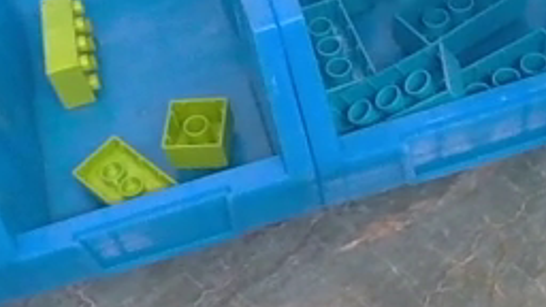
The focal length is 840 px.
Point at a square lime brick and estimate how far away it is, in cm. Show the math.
Position in the image: (197, 122)
Endpoints: (165, 134), (227, 134)
Span in pixels = 227 - 165 = 62 px
Actual span: about 3.4 cm
Distance = focal length * actual span / span in pixels = 840 * 3.4 / 62 = 46.1 cm
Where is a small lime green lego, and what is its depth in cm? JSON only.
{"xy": [69, 33], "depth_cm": 48.1}
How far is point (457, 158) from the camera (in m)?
0.384
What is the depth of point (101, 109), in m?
0.490
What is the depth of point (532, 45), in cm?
41.7
